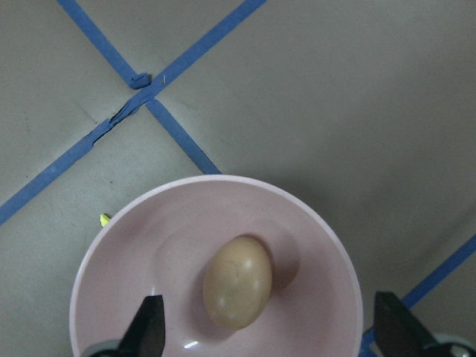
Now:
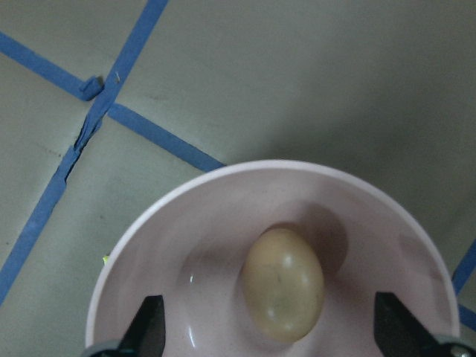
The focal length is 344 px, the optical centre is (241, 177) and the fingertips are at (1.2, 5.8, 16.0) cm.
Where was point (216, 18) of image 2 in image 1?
[254, 63]
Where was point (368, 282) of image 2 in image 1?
[305, 303]
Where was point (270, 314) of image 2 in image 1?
[221, 300]
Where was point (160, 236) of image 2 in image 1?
[155, 213]
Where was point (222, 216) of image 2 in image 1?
[208, 213]
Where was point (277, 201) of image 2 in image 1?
[255, 216]
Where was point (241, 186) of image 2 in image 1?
[232, 194]
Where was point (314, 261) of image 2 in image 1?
[268, 272]
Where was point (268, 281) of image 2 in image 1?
[228, 274]
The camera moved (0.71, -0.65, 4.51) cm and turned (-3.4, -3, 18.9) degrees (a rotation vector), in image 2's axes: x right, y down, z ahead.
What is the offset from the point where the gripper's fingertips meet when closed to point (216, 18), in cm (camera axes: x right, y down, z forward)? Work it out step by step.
In image 1: (254, 63)
Lens distortion: small
Corrected for the turn = (254, 63) rotated by (3.4, 3, -18.9) degrees = (230, 39)
Parallax in y = 39 - 18 = 21 px
Pixels from centre = 39 - 177 = -138 px
Depth = (focal length * move down - pixels from centre * move ahead) / parallax = (344 * (-0.65) - (-138) * 4.51) / 21 = (-223.6 - (-622.38)) / 21 = 398.78 / 21 = 19.0 cm
Right of the camera = (x - centre x) * depth / focal length = (216 - 241) * 19.0 / 344 = -1.4 cm
Down from the camera = (y - centre y) * depth / focal length = (18 - 177) * 19.0 / 344 = -8.8 cm
From the fingertips = (right, down, depth) - fingertips = (-1.4, -8.8, 19.0) - (1.2, 5.8, 16.0) = (-2.6, -14.6, 3.0) cm
Would the fingertips close on that exact spot? no
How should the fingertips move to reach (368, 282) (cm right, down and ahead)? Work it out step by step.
In image 1: (305, 303)
Lens distortion: small
Corrected for the turn = (305, 303) rotated by (3.4, 3, -18.9) degrees = (356, 252)
Parallax in y = 252 - 282 = -30 px
Pixels from centre = 252 - 177 = 75 px
Depth = (focal length * move down - pixels from centre * move ahead) / parallax = (344 * (-0.65) - 75 * 4.51) / (-30) = (-223.6 - 338.25) / (-30) = -561.85 / (-30) = 18.7 cm
Right of the camera = (x - centre x) * depth / focal length = (368 - 241) * 18.7 / 344 = 6.9 cm
Down from the camera = (y - centre y) * depth / focal length = (282 - 177) * 18.7 / 344 = 5.7 cm
From the fingertips = (right, down, depth) - fingertips = (6.9, 5.7, 18.7) - (1.2, 5.8, 16.0) = (5.7, -0.1, 2.7) cm
Would the fingertips close on that exact spot? no
